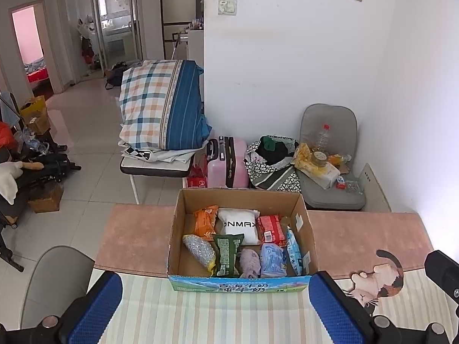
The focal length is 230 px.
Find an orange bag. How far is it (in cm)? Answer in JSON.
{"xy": [206, 219], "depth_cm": 63.9}
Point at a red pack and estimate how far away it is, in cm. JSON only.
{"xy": [269, 230], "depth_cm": 63.1}
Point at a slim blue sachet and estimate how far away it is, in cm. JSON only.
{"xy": [294, 250], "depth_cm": 57.9}
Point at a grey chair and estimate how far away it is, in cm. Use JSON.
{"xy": [329, 198], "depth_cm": 116.5}
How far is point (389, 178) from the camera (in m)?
0.96
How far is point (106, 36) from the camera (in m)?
3.15
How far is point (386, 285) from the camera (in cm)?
54.6
